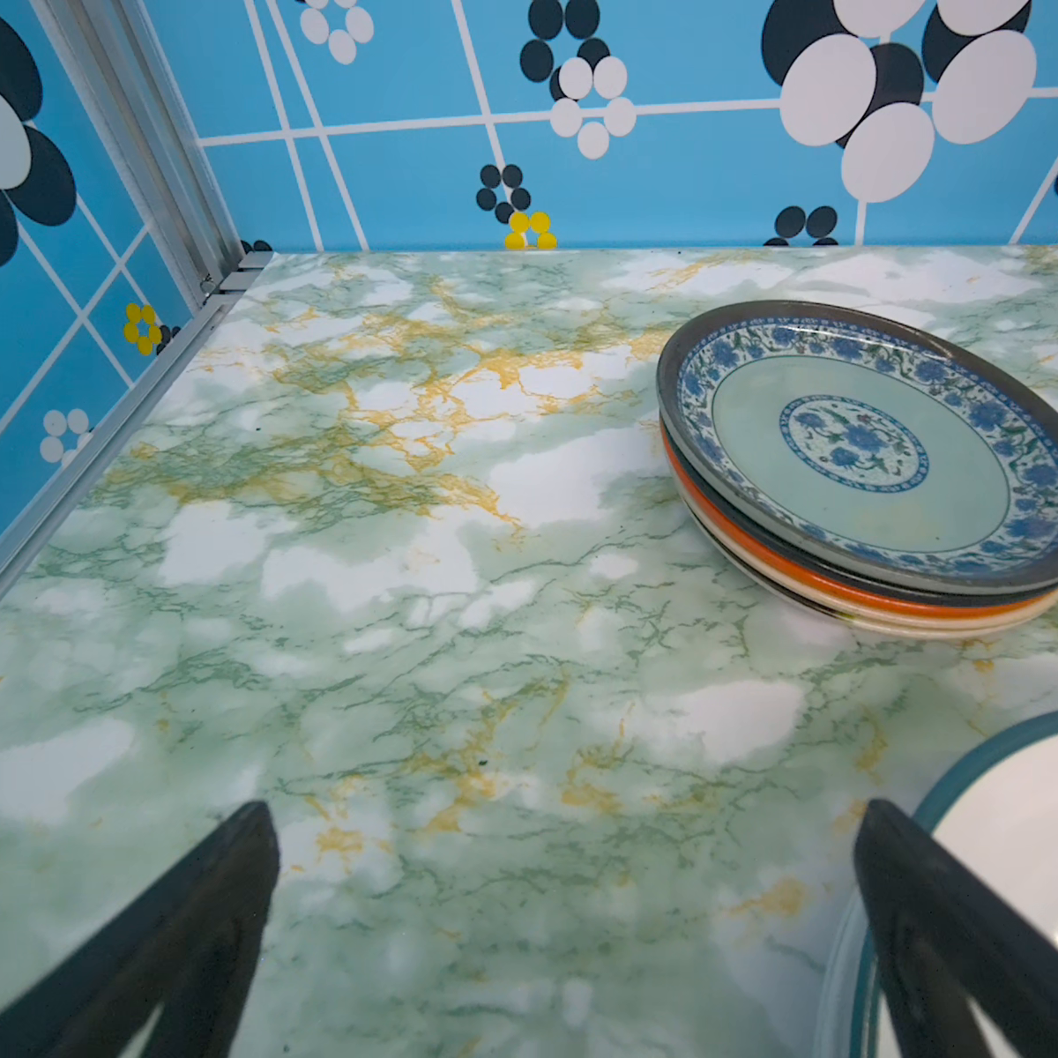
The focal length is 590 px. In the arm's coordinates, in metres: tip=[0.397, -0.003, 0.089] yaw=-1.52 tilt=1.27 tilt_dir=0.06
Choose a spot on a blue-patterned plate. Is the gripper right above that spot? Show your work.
Blue-patterned plate: pixel (874, 443)
Going straight down, the gripper lands at: (564, 946)
Error right in the picture ≈ 0.121 m
Error up in the picture ≈ 0.142 m
Picture right, in the arm's axes = (cos(yaw), sin(yaw)) = (cos(-1.52), sin(-1.52)) = (0.051, -0.999)
Picture up, in the arm's axes = (-sin(yaw), cos(yaw)) = (0.999, 0.051)
Move = error right × picture right + error up × picture up = 0.121 × (0.051, -0.999) + 0.142 × (0.999, 0.051) = (0.148, -0.114) m
New position = tip + move = (0.397, -0.003) + (0.148, -0.114) = (0.545, -0.117) m
Length of the move = √(0.148² + (-0.114)²) = 0.187 m
Lined up (within 0.02 m)? 0.187 ≥ 0.02, so no
